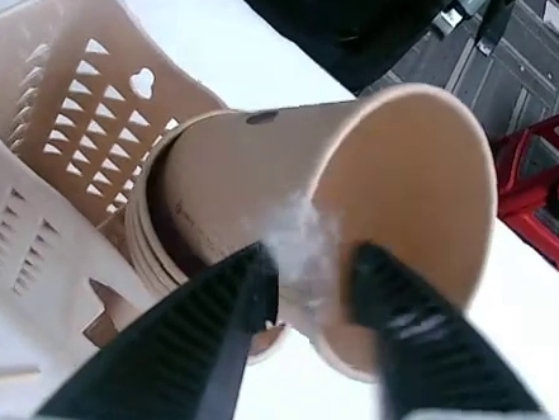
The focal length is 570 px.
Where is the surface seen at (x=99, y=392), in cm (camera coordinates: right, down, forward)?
(-2.7, 2.8, 9.0)

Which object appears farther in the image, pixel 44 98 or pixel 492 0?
pixel 492 0

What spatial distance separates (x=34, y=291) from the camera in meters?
0.267

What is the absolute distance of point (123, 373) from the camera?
0.311 ft

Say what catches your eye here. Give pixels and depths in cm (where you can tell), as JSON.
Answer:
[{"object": "basket", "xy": [33, 121], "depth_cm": 28.4}, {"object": "outermost paper cup", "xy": [402, 198]}]

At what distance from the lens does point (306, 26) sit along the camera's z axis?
839mm

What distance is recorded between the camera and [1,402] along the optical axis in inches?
11.92

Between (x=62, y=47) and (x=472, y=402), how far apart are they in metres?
0.214

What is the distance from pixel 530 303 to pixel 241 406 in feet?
0.896

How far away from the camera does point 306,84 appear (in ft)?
1.486

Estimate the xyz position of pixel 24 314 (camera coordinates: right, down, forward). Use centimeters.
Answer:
(-13.2, 5.4, 30.9)

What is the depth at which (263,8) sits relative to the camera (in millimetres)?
843

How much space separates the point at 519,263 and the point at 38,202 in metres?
0.418

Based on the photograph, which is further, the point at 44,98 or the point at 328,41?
the point at 328,41

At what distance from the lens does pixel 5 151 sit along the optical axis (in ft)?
0.607

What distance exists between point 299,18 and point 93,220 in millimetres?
595

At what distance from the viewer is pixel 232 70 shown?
426 mm

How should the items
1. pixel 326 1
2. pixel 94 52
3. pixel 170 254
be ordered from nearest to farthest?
pixel 170 254
pixel 94 52
pixel 326 1
